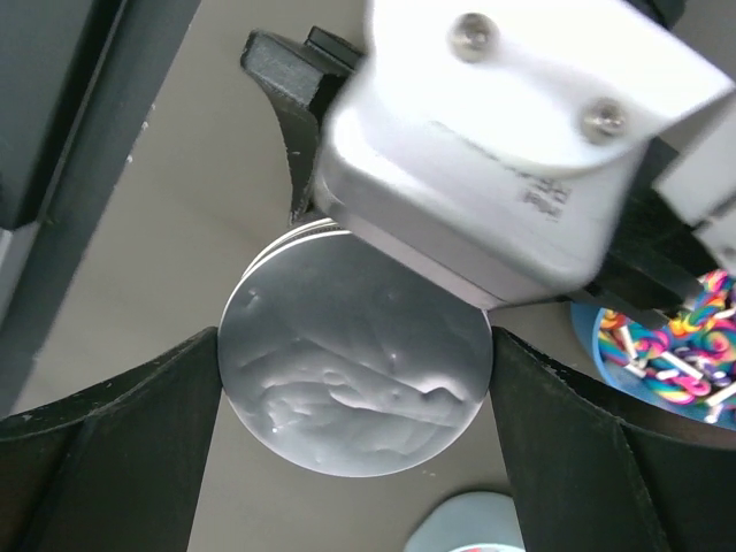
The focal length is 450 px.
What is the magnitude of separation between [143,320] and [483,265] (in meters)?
0.25

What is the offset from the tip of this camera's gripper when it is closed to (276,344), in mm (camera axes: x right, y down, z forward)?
(-23, -1, -18)

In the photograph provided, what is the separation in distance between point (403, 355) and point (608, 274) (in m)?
0.07

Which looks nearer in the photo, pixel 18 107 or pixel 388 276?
pixel 388 276

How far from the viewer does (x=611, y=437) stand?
0.252ft

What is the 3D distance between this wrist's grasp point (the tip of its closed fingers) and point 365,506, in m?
0.19

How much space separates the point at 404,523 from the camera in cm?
29.4

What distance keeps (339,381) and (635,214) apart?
0.09 m

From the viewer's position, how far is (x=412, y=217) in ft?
0.20

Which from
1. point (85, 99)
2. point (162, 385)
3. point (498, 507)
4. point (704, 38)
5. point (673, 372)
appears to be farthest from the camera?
point (498, 507)

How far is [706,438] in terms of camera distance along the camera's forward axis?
7.8 centimetres

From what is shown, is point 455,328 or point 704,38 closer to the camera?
point 455,328

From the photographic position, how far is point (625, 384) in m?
0.20

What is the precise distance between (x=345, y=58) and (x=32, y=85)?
6.83 inches

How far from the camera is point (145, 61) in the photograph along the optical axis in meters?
0.22

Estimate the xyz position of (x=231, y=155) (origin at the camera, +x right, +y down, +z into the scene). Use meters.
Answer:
(-0.068, -0.062, 0.224)

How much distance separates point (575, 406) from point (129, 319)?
25.0 centimetres

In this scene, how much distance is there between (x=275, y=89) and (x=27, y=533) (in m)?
0.10

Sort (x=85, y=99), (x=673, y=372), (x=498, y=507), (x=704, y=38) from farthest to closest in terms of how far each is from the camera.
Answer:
(x=498, y=507)
(x=85, y=99)
(x=673, y=372)
(x=704, y=38)

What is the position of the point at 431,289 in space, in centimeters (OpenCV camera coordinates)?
(1.8, 0.3, 12.8)

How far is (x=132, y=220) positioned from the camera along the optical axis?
24.1 cm

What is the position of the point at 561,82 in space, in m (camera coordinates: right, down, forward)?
(0.024, -0.025, 0.056)

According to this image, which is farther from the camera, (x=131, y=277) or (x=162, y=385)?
(x=131, y=277)

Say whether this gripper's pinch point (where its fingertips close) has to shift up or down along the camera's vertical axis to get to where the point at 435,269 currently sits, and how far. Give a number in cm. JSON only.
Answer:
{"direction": "up", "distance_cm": 2.2}

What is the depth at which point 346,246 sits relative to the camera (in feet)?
0.41

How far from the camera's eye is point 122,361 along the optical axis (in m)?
0.27

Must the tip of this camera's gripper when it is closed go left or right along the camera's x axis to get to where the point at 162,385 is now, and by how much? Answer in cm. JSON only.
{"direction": "left", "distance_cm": 4.1}
